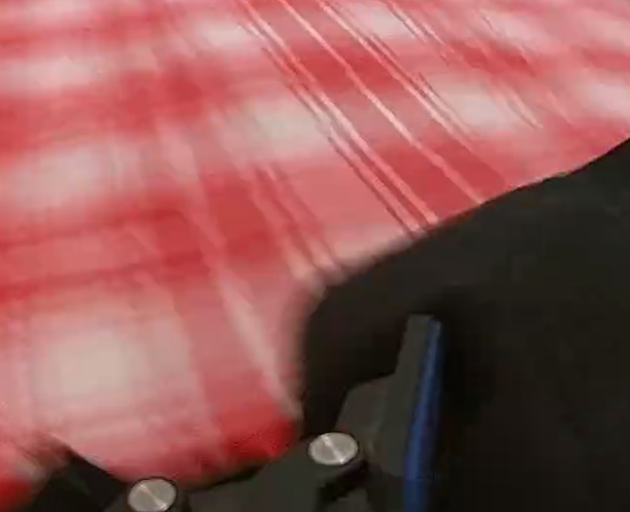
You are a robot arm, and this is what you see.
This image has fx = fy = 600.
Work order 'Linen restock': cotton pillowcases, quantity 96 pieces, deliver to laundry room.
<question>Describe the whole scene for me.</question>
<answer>A red and white plaid cloth fills the upper and left parts of the view, looking blurred in places. A large black area covers the lower right. Along the bottom are dark gripper parts with two round silver fasteners and a blue strip.</answer>
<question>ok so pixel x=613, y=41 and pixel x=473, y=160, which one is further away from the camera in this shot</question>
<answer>pixel x=613, y=41</answer>
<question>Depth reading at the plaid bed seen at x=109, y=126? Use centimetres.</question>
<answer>40.9 cm</answer>
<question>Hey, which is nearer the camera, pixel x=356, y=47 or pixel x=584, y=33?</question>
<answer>pixel x=356, y=47</answer>
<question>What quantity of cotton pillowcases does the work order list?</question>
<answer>The work order lists 96 pieces.</answer>
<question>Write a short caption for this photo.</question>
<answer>Gripper over plaid fabric</answer>
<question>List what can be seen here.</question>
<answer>There is a checked cloth, a large black area, and part of a dark gripper with silver fasteners and a blue edge.</answer>
